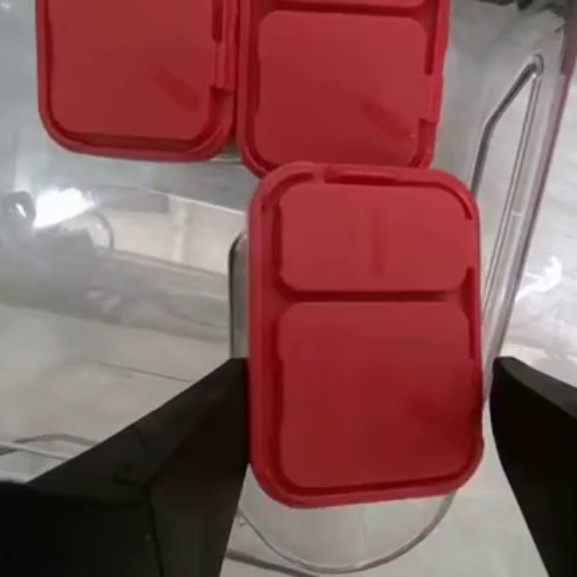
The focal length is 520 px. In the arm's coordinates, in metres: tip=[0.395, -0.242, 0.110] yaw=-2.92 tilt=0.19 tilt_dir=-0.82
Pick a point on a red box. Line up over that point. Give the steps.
Red box: at (366, 329)
Going straight down, the gripper lands at: (373, 378)
Error right in the picture ≈ -0.001 m
Error up in the picture ≈ 0.013 m
Picture right, in the arm's axes = (cos(yaw), sin(yaw)) = (cos(-2.92), sin(-2.92)) = (-0.976, -0.220)
Picture up, in the arm's axes = (-sin(yaw), cos(yaw)) = (0.220, -0.976)
Move = error right × picture right + error up × picture up = -0.001 × (-0.976, -0.220) + 0.013 × (0.220, -0.976) = (0.004, -0.012) m
Target = tip + move = (0.395, -0.242) + (0.004, -0.012) = (0.399, -0.254) m
Length of the move = √(0.004² + (-0.012)²) = 0.013 m
Already lined up (within 0.02 m)? 0.013 < 0.02, so yes
